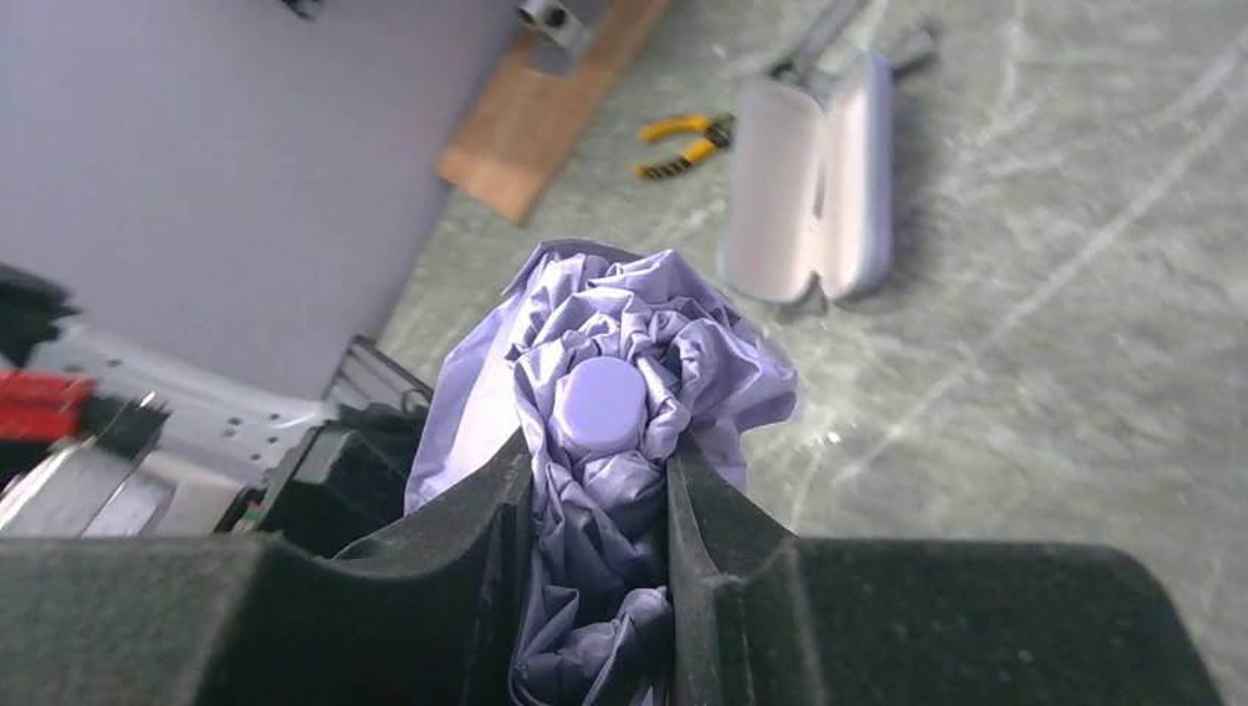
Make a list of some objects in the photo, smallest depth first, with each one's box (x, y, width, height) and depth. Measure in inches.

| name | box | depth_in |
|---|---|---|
| yellow handled pliers | [634, 113, 102, 68] | 22.5 |
| wooden board | [439, 0, 231, 225] | 29.6 |

